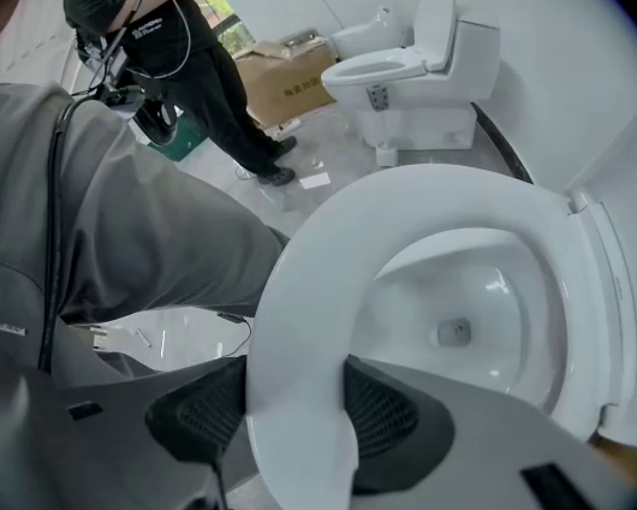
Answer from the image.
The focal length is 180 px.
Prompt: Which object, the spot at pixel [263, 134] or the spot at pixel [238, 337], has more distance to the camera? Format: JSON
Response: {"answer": "spot at pixel [263, 134]"}

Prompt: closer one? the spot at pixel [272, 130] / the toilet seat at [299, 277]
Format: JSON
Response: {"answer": "toilet seat at [299, 277]"}

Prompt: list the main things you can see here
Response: toilets, gripper jaws, cardboard box, person in black, someone's grey sleeve or clothing

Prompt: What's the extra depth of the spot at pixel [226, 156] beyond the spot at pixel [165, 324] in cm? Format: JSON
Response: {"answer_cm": 55.7}

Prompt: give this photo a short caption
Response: gripper holding a toilet seat

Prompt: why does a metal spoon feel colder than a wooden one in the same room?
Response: metal conducts heat away from your hand faster than wood does.

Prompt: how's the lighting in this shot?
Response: bright and fairly even

